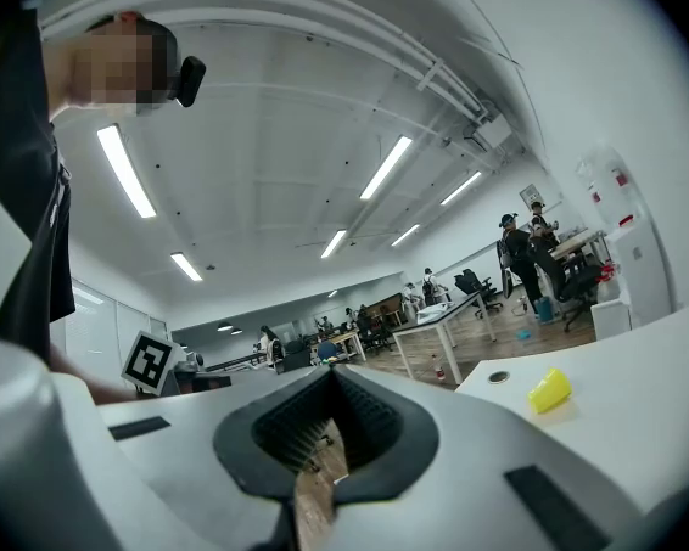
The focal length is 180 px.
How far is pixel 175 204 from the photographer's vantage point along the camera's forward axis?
2.264 meters

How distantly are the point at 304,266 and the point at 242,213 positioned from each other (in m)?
2.234

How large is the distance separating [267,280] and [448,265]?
529.1 cm

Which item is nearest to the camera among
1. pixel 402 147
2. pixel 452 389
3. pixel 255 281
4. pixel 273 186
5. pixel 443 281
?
pixel 452 389

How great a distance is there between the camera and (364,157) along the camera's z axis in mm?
2950

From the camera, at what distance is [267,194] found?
2.978 metres

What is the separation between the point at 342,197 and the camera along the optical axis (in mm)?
3782

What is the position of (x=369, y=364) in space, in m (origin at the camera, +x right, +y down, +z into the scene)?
(0.550, 1.935, 3.806)

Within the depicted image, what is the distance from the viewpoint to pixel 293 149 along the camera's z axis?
7.822 ft

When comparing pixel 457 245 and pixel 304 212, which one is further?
pixel 457 245

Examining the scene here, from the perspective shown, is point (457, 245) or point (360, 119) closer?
point (360, 119)

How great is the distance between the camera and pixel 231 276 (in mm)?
4200

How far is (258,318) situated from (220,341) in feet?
4.955

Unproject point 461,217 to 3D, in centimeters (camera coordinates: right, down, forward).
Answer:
(344.4, -167.1, 474.5)

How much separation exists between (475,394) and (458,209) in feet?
19.017

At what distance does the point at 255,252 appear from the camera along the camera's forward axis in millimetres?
4443

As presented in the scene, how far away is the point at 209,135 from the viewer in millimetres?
1671
